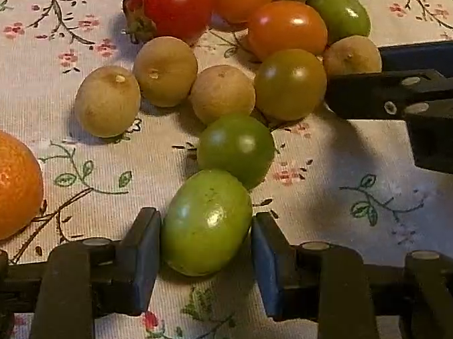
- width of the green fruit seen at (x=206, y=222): 2.4 cm
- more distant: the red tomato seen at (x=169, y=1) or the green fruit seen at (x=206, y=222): the red tomato
